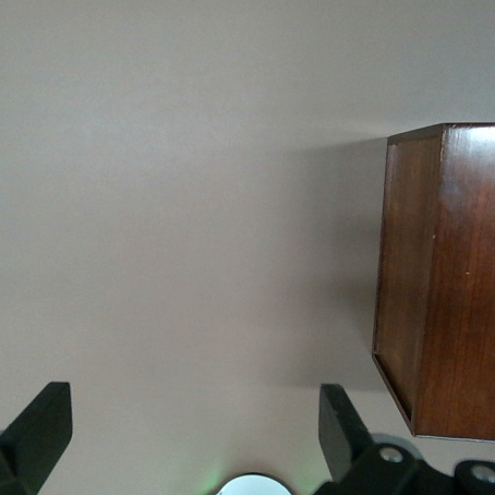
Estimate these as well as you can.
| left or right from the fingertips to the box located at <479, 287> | right |
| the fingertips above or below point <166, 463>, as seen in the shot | above |
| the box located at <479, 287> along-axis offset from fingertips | 27.4 cm |
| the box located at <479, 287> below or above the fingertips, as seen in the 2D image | above |
